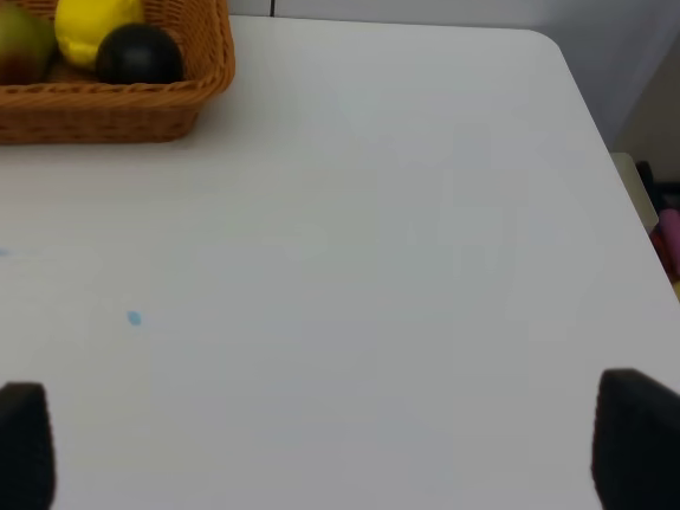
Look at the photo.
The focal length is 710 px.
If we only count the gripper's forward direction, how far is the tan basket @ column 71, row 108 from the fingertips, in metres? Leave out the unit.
0.375

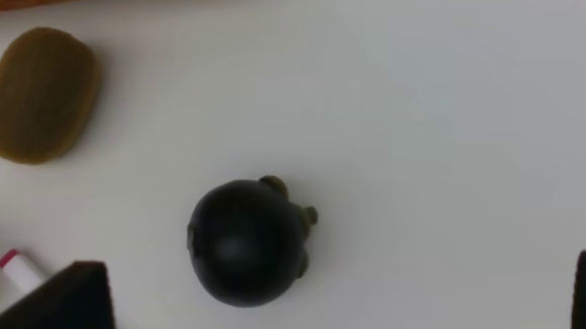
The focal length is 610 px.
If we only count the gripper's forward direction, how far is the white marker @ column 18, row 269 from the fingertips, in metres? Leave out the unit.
0.183

